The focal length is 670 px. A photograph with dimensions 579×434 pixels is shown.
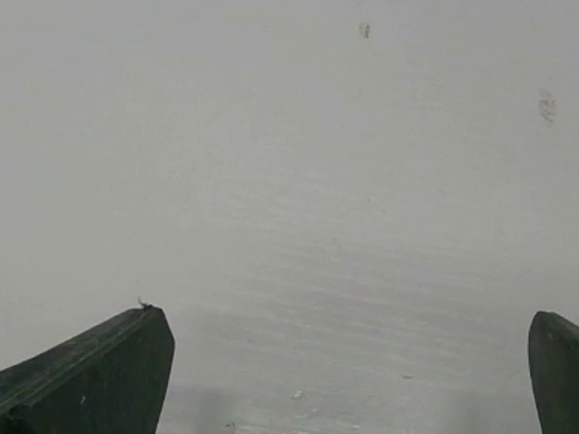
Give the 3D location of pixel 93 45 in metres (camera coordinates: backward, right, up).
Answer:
(-0.260, -0.072, 0.064)

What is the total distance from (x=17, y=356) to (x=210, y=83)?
4.44 inches

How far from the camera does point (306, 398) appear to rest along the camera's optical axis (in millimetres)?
189

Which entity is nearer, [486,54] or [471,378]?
[471,378]

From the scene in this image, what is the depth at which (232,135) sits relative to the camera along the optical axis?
236 millimetres

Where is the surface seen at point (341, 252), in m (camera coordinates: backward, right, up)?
(-0.211, 0.017, -0.012)

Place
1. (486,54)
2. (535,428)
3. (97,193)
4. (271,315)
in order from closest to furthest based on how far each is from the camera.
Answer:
(535,428) < (271,315) < (97,193) < (486,54)

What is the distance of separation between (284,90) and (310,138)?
2.3cm

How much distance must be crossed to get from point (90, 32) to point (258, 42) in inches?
2.50

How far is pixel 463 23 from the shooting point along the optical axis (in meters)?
0.256

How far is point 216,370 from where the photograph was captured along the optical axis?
0.642 feet

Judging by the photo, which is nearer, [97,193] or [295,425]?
[295,425]

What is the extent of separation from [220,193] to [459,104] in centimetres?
9.1

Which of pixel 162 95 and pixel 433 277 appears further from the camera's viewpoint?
pixel 162 95

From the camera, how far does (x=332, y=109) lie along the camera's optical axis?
0.239m

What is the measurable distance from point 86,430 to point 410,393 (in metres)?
0.104

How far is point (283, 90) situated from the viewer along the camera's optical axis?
245mm

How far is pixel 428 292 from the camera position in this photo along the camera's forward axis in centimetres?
20.3

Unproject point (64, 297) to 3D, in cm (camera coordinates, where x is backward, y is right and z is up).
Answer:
(-21.0, -6.8, -2.5)

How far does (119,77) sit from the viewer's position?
0.252 meters

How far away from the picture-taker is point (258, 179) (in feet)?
0.744

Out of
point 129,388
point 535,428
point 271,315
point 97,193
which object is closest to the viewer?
point 129,388

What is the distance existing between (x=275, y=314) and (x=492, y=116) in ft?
0.348
